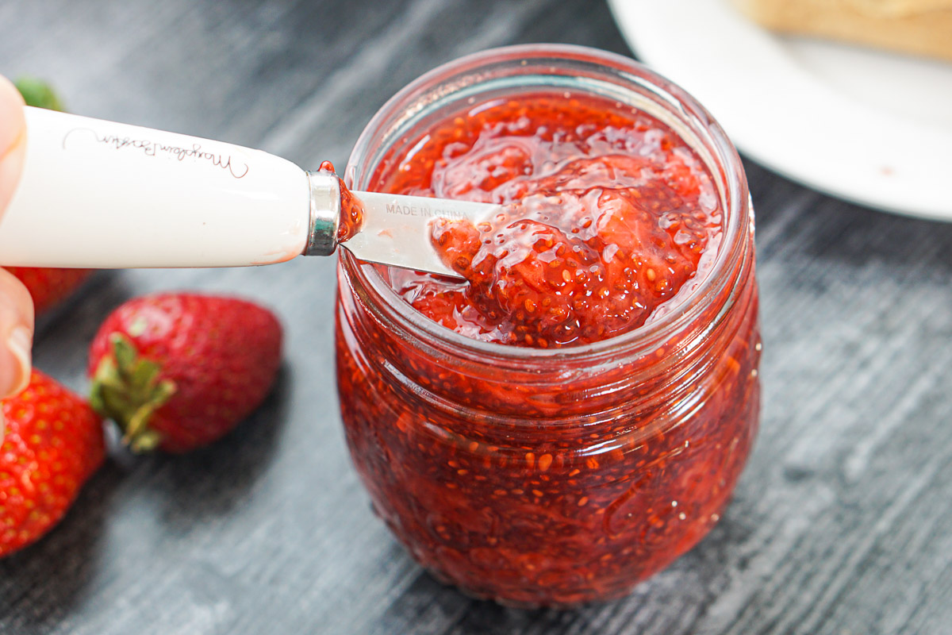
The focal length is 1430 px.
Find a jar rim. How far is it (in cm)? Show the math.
Position in the image: (610, 344)
Edges: (342, 249), (747, 204)
Size in pixels = sqrt((747 - 342)^2 + (249 - 204)^2) = 407 px
True size ≈ 6.8 cm
Depth = focal length * true size / size in pixels = 1430 * 6.8 / 407 = 23.9 cm
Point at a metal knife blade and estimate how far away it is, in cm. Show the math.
Position in the image: (408, 229)
Edges: (339, 244), (501, 209)
Size in pixels = sqrt((501 - 339)^2 + (244 - 209)^2) = 166 px
True size ≈ 2.8 cm
Depth = focal length * true size / size in pixels = 1430 * 2.8 / 166 = 24.1 cm
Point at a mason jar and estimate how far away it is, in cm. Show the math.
Position in the image: (549, 414)
Edges: (546, 605), (557, 48)
Size in pixels = sqrt((557 - 546)^2 + (605 - 48)^2) = 557 px
True size ≈ 9.7 cm
Depth = focal length * true size / size in pixels = 1430 * 9.7 / 557 = 24.9 cm
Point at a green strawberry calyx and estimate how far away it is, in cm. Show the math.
Position in the image: (130, 393)
Edges: (114, 333), (146, 452)
Size in pixels = sqrt((146 - 114)^2 + (452 - 333)^2) = 123 px
True size ≈ 2.6 cm
Depth = focal length * true size / size in pixels = 1430 * 2.6 / 123 = 30.2 cm
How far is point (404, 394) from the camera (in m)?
0.244
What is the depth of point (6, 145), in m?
0.201
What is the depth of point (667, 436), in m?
0.244
